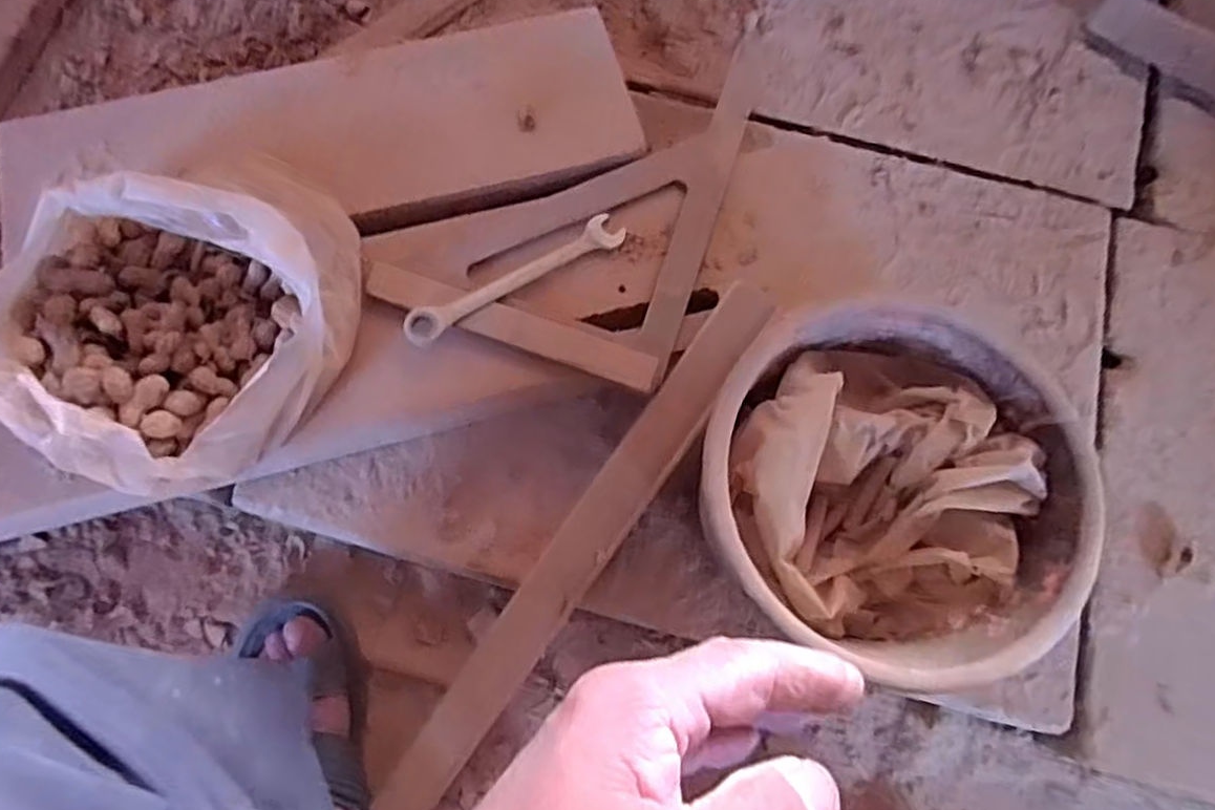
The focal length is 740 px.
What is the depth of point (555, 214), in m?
0.575
